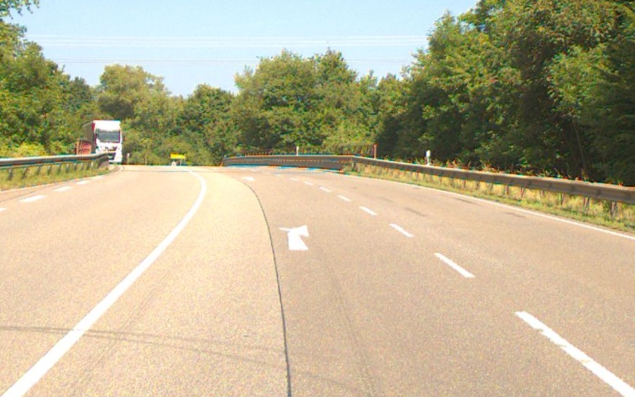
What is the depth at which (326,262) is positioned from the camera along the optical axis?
15619 millimetres

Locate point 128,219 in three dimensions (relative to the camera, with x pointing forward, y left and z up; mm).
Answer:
(23346, 3421, -352)

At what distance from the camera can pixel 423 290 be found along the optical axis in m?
12.8

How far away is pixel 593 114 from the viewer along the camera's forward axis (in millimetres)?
39787

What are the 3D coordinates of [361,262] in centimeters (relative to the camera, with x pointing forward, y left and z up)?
(1570, -54, -75)

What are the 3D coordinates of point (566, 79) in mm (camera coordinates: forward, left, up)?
(40550, -7926, 3599)

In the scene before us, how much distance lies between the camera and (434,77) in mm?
60461

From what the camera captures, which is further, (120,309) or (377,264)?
(377,264)

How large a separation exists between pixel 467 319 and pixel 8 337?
380 centimetres

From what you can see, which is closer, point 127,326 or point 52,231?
point 127,326

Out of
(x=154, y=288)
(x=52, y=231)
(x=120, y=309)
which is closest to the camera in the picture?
(x=120, y=309)

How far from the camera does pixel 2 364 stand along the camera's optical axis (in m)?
8.56

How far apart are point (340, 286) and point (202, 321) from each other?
2831 mm

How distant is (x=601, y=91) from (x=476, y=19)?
34.7 metres

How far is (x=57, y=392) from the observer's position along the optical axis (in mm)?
7563

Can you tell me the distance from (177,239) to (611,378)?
36.5 feet

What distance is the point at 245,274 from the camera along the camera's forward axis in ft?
46.4

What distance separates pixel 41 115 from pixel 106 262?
165 ft

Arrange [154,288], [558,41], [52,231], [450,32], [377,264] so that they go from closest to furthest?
[154,288], [377,264], [52,231], [558,41], [450,32]

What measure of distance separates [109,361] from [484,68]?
4820cm

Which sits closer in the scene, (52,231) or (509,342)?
(509,342)

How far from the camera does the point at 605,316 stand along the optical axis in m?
11.1

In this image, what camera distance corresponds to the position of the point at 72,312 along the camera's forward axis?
1096 cm
